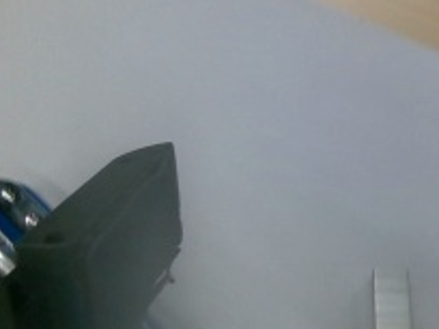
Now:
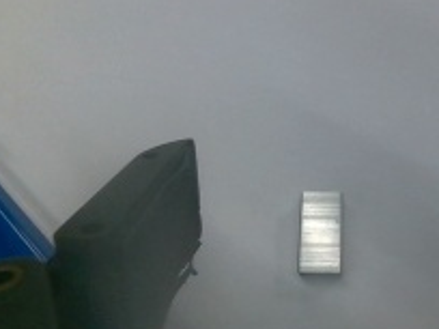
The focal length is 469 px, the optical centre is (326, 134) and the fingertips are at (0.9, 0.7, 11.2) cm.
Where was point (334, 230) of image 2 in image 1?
[403, 302]
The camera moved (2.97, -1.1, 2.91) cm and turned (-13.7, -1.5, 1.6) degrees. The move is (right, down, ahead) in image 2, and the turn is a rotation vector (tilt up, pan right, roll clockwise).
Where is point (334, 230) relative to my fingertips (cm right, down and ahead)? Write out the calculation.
Same point in image 1: (403, 302)
Lens distortion: small
Corrected for the turn = (403, 302) rotated by (13.7, 1.5, -1.6) degrees = (414, 182)
Shift in x = 414 − 334 = 80 px
Pixels from centre = 414 − 326 = 88 px
Depth = (focal length × move right − pixels from centre × move ahead) / shift = (469 × 2.97 − 88 × 2.91) / 80 = (1392.93 − 256.08) / 80 = 1136.85 / 80 = 14.2 cm
Right of the camera = (x − centre x) × depth / focal length = (334 − 326) × 14.2 / 469 = 0.2 cm
Down from the camera = (y − centre y) × depth / focal length = (230 − 134) × 14.2 / 469 = 2.9 cm
Offset = (right, down, depth) − fingertips = (0.2, 2.9, 14.2) − (0.9, 0.7, 11.2) = (-0.7, 2.2, 3.0) cm
If I closed now, would that point be between the fingertips? no
